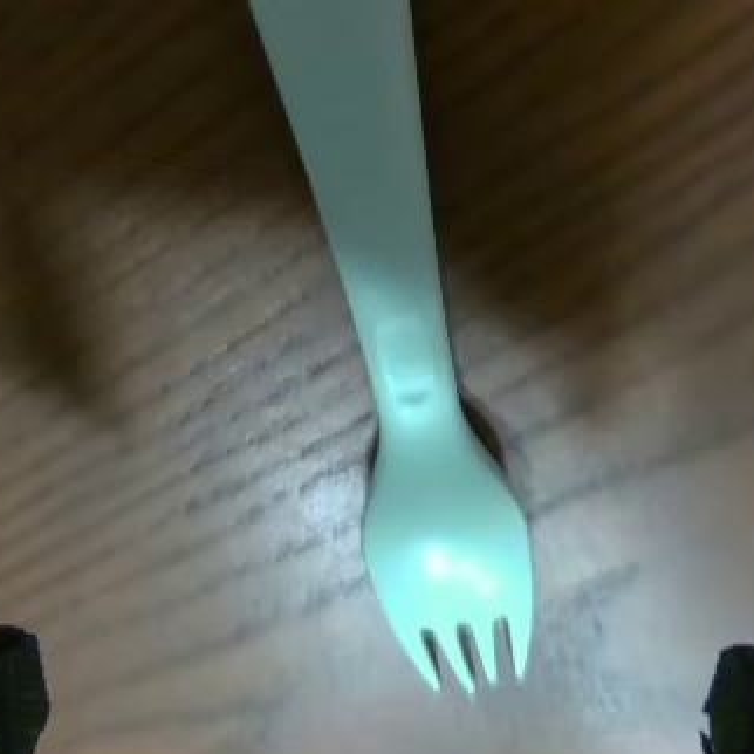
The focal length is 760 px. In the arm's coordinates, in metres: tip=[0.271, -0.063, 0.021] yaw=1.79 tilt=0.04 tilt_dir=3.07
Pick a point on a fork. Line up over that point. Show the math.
Fork: at (448, 553)
Spot straight below the gripper: (368, 565)
Offset right in the image ≈ 0.012 m
Offset up in the image ≈ 0.002 m
Image right, in the arm's axes = (cos(yaw), sin(yaw)) = (cos(1.79), sin(1.79)) = (-0.217, 0.976)
Image up, in the arm's axes = (-sin(yaw), cos(yaw)) = (-0.976, -0.217)
Move = offset right × image right + offset up × image up = 0.012 × (-0.217, 0.976) + 0.002 × (-0.976, -0.217) = (-0.005, 0.011) m
Target = tip + move = (0.271, -0.063) + (-0.005, 0.011) = (0.266, -0.052) m
Length of the move = √((-0.005)² + 0.011²) = 0.012 m
Lined up before the move (within 0.02 m)? 0.012 < 0.02, so yes
